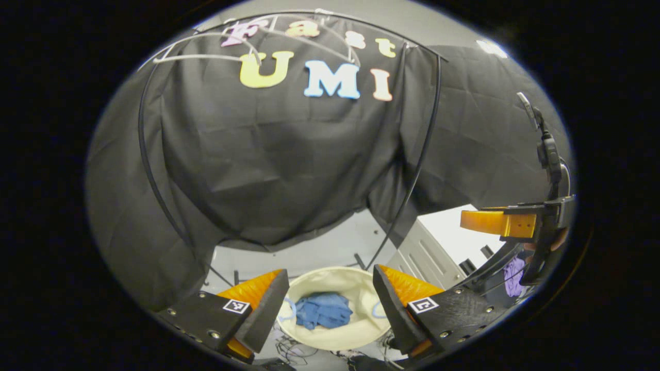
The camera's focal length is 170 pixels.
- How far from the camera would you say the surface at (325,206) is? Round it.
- About 118 cm.
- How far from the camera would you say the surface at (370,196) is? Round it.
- About 144 cm.
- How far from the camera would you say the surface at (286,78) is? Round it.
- About 70 cm.
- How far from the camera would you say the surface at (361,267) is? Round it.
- About 104 cm.
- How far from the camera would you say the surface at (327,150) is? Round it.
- About 96 cm.
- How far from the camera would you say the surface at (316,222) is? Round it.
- About 123 cm.
